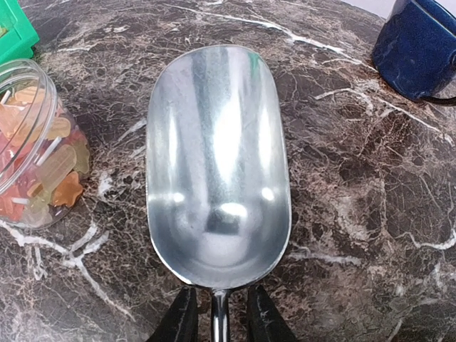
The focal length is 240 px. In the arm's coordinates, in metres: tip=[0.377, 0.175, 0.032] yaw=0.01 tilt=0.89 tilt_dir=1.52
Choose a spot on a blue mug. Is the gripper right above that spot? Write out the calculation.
Blue mug: pixel (414, 55)
Going straight down, the gripper lands at: (222, 295)
Offset right in the picture ≈ 0.165 m
Offset up in the picture ≈ 0.158 m
Picture right, in the arm's axes = (cos(yaw), sin(yaw)) = (cos(0.01), sin(0.01)) = (1.000, 0.010)
Picture up, in the arm's axes = (-sin(yaw), cos(yaw)) = (-0.010, 1.000)
Move = offset right * picture right + offset up * picture up = 0.165 * (1.000, 0.010) + 0.158 * (-0.010, 1.000) = (0.163, 0.160) m
Target = tip + move = (0.377, 0.175) + (0.163, 0.160) = (0.540, 0.335) m
Distance to move = sqrt(0.163^2 + 0.160^2) = 0.228 m
Lined up (within 0.02 m)? 0.228 >= 0.02, so no
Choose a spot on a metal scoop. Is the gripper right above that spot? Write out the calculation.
Metal scoop: pixel (219, 202)
Going straight down, the gripper lands at: (222, 295)
Offset right in the picture ≈ -0.001 m
Offset up in the picture ≈ 0.040 m
Picture right, in the arm's axes = (cos(yaw), sin(yaw)) = (cos(0.01), sin(0.01)) = (1.000, 0.010)
Picture up, in the arm's axes = (-sin(yaw), cos(yaw)) = (-0.010, 1.000)
Move = offset right * picture right + offset up * picture up = -0.001 * (1.000, 0.010) + 0.040 * (-0.010, 1.000) = (-0.001, 0.040) m
Target = tip + move = (0.377, 0.175) + (-0.001, 0.040) = (0.376, 0.215) m
Distance to move = sqrt((-0.001)^2 + 0.040^2) = 0.040 m
Lined up (within 0.02 m)? 0.040 >= 0.02, so no
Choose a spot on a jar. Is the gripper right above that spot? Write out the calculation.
Jar: pixel (45, 154)
Going straight down, the gripper lands at: (222, 295)
Offset right in the picture ≈ -0.083 m
Offset up in the picture ≈ 0.055 m
Picture right, in the arm's axes = (cos(yaw), sin(yaw)) = (cos(0.01), sin(0.01)) = (1.000, 0.010)
Picture up, in the arm's axes = (-sin(yaw), cos(yaw)) = (-0.010, 1.000)
Move = offset right * picture right + offset up * picture up = -0.083 * (1.000, 0.010) + 0.055 * (-0.010, 1.000) = (-0.084, 0.054) m
Target = tip + move = (0.377, 0.175) + (-0.084, 0.054) = (0.293, 0.229) m
Distance to move = sqrt((-0.084)^2 + 0.054^2) = 0.100 m
Lined up (within 0.02 m)? 0.100 >= 0.02, so no
